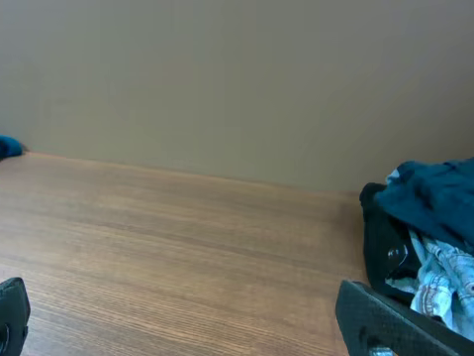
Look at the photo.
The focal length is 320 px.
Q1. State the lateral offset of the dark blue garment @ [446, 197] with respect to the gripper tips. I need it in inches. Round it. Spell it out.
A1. eleven inches right

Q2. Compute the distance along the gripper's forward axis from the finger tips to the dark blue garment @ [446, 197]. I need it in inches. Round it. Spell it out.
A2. nine inches

